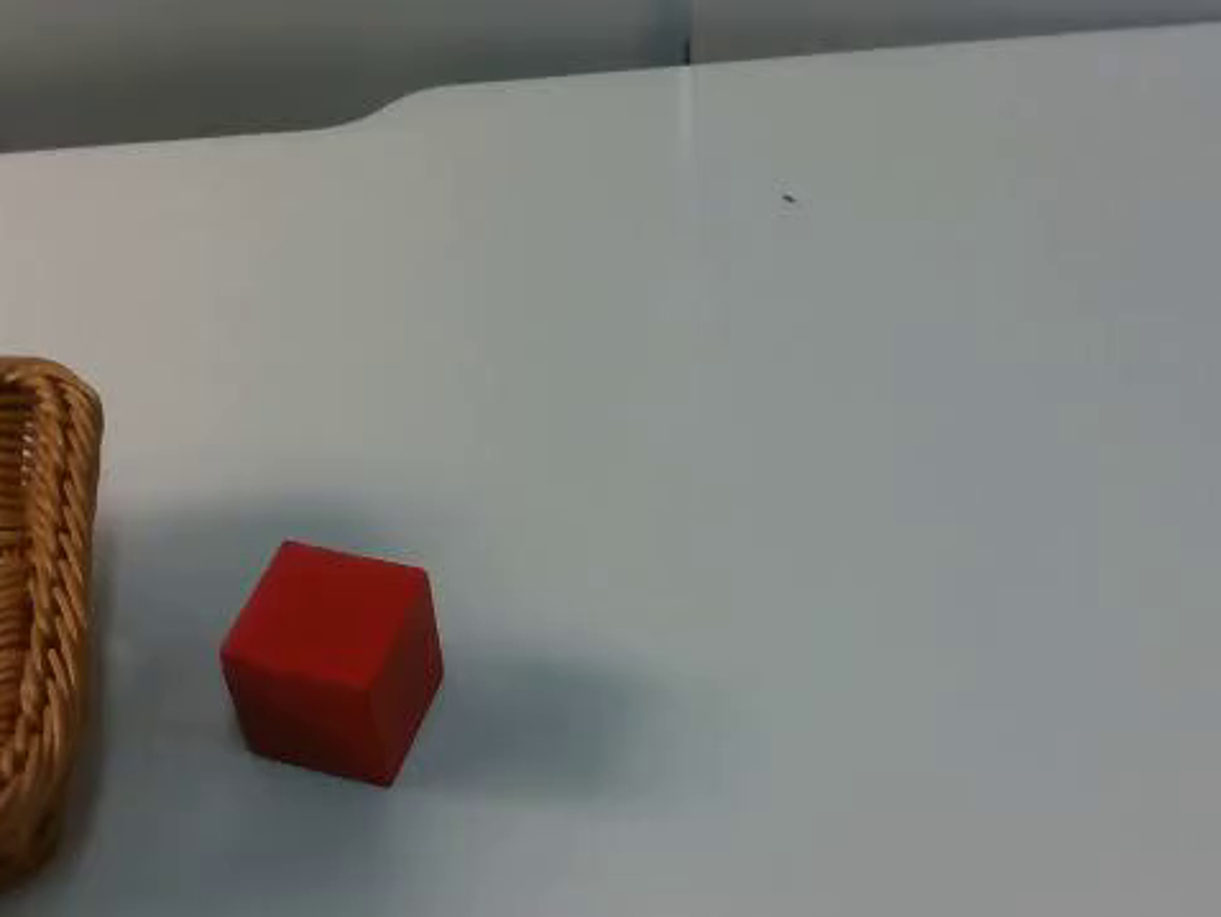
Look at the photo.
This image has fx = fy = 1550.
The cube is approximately 2.8 inches in width.
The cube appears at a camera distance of 18.0 inches.
